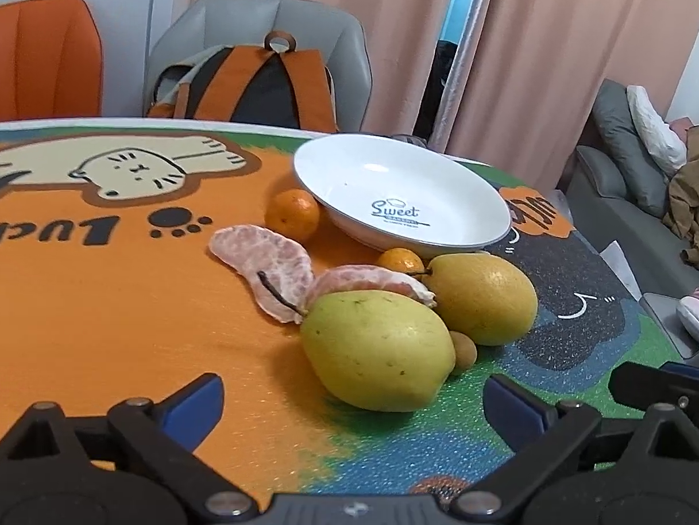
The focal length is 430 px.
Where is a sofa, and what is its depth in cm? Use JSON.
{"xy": [642, 197], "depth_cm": 166.6}
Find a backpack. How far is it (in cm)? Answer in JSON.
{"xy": [267, 89], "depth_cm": 71.6}
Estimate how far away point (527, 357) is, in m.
0.289
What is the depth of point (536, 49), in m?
1.496
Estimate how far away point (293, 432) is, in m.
0.207
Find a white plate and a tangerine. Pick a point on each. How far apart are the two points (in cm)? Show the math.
White plate: pixel (336, 164), depth ≈ 41.6 cm
Tangerine: pixel (293, 215), depth ≈ 30.7 cm
Difference across the image ≈ 7.3 cm
Depth difference = 41.6 − 30.7 = 10.9 cm
Total distance = √(difference across the image² + depth difference²) = √(7.3² + 10.9²) = 13.1 cm
